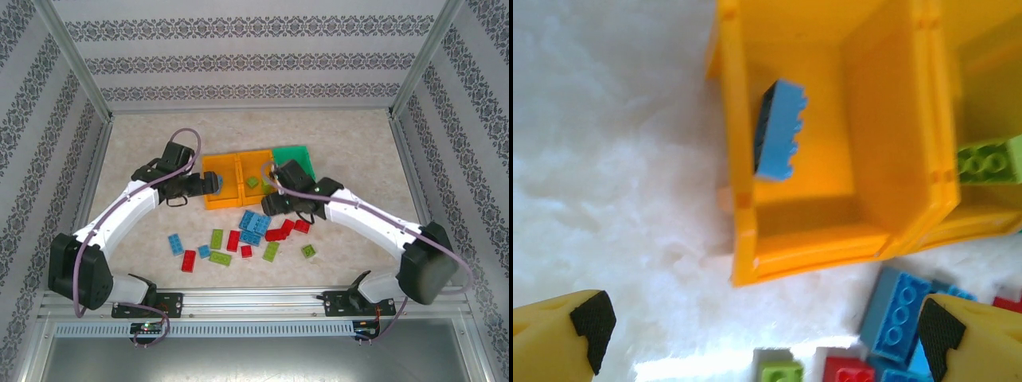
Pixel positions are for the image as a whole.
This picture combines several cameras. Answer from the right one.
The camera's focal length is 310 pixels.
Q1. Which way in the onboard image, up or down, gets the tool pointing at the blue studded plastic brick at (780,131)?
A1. up

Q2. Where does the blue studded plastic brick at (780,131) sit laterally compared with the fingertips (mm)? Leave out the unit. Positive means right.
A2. 9

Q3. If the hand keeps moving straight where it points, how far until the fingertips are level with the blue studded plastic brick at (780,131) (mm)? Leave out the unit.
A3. 128

